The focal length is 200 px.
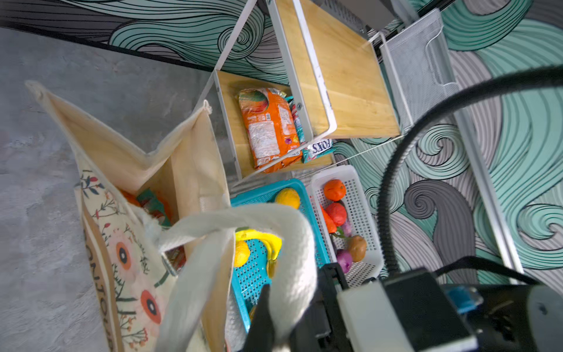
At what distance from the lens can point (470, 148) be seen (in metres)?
0.57

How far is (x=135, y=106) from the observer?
0.42m

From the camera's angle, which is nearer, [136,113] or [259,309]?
[259,309]

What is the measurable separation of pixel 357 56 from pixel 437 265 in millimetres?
731

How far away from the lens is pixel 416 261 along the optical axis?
29.18 inches

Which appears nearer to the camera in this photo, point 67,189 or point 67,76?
point 67,189

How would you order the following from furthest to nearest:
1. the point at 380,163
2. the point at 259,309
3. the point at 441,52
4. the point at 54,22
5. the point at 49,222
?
the point at 380,163 > the point at 441,52 > the point at 54,22 > the point at 49,222 > the point at 259,309

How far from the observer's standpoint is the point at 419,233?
72.1 cm

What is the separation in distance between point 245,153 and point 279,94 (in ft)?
0.50

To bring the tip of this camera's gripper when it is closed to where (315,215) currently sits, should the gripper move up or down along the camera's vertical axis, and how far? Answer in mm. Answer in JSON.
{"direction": "down", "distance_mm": 41}

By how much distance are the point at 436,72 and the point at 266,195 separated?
1.971 ft

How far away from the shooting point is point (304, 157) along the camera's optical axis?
44.8cm

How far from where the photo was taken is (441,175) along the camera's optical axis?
2.120 ft

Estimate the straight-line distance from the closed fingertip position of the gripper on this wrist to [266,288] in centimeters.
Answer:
1.2

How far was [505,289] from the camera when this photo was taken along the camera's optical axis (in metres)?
0.13

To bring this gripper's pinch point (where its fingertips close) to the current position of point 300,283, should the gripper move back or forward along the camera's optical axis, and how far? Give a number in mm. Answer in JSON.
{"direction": "back", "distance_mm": 18}

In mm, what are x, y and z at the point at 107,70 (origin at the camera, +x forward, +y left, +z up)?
(404, 349, 212)

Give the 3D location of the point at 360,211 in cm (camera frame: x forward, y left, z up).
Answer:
(71.7, -30.2, -10.5)

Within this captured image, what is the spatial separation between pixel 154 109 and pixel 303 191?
15.53 inches

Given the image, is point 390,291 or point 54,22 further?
point 54,22

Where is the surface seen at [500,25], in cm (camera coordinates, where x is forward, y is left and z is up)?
(51.3, -57.9, 37.8)

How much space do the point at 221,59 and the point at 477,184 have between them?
0.74 metres

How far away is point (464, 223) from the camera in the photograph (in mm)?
624

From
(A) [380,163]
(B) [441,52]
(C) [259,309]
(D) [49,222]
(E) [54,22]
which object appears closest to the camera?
(C) [259,309]

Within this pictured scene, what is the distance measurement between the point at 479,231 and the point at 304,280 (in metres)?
0.81

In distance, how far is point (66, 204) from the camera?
32.4cm

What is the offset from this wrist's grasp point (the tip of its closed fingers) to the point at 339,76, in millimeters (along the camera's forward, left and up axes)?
(196, -92, 194)
